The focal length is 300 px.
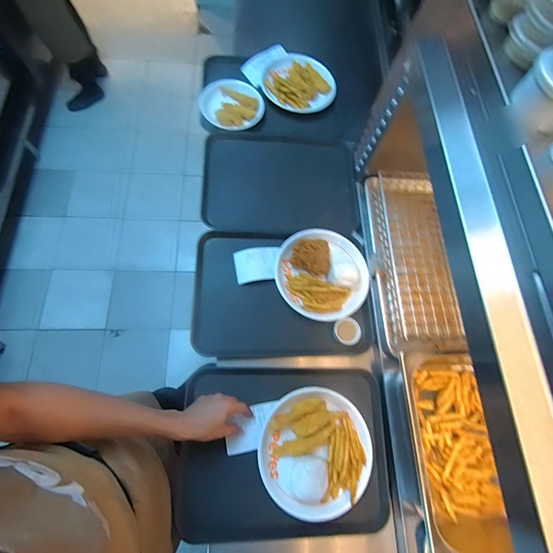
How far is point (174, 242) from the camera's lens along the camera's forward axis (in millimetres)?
1556

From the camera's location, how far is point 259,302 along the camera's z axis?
27.49 inches

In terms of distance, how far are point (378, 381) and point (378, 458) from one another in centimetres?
14.7

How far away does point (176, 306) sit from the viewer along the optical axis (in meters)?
1.450

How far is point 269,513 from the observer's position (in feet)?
1.786

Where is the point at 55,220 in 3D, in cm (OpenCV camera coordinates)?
(-111.9, -28.2, 151.9)

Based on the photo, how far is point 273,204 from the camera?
829mm

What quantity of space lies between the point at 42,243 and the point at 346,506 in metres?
1.694

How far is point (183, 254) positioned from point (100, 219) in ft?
1.566

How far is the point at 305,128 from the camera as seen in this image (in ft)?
2.897

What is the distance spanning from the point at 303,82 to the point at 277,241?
517 mm

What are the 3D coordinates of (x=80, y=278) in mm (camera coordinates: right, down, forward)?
(-965, 12, 1473)

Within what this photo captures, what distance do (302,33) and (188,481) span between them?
1.797m

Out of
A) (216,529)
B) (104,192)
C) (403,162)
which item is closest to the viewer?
(216,529)

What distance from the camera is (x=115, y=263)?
151.5cm

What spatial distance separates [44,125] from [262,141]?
5.138ft

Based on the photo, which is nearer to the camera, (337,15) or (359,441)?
(359,441)

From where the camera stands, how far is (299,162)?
846 millimetres

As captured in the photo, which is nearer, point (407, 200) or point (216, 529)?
point (216, 529)

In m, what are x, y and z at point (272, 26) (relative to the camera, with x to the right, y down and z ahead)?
(-0.020, -1.190, 1.425)

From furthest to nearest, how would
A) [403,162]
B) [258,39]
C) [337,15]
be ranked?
[258,39], [337,15], [403,162]

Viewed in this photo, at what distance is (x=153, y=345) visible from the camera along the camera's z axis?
1.379 meters

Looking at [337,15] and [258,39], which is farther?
[258,39]
